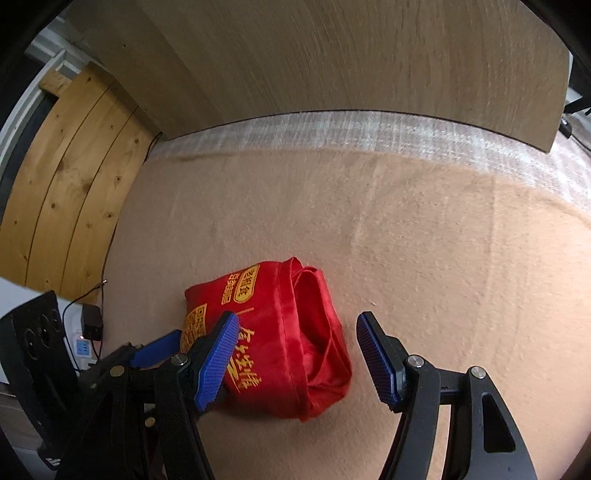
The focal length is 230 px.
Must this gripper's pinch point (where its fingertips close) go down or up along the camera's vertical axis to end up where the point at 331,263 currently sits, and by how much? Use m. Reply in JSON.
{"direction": "up", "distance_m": 0.032}

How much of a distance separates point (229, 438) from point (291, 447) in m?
0.063

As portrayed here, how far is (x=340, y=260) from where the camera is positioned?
156 mm

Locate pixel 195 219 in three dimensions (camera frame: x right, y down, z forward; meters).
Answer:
(-0.112, -0.041, 0.235)

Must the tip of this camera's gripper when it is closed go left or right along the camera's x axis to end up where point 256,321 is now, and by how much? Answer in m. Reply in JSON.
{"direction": "left", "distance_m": 0.024}

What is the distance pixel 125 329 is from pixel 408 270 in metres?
0.365

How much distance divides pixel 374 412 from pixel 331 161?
7.67 inches

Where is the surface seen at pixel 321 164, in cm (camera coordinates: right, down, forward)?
(2.2, -7.9, 18.5)

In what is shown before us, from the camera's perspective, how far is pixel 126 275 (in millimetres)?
287

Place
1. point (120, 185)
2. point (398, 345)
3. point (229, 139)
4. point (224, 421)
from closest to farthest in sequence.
point (398, 345), point (224, 421), point (229, 139), point (120, 185)

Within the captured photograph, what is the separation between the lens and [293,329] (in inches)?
4.67

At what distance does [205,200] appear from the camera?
23.7cm

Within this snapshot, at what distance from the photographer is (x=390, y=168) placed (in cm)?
15.7

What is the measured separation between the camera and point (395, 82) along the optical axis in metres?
0.131

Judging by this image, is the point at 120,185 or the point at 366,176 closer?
the point at 366,176

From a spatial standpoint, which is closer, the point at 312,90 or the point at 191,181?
the point at 312,90

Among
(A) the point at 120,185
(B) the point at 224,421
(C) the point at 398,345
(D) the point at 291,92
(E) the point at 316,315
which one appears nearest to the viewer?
(C) the point at 398,345

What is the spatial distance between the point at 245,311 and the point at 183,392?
0.072 metres

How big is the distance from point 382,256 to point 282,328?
80mm

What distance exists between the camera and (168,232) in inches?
10.00

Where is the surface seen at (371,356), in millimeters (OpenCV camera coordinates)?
(33, 44, 90)

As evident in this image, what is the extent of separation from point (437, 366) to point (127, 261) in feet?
1.342

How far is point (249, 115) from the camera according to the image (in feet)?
0.769

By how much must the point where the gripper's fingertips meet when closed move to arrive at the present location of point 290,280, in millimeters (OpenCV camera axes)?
(-5, -22, 5)

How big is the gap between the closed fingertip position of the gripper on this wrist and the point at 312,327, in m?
0.010

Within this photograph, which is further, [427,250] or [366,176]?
[366,176]

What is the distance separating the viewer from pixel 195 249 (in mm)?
222
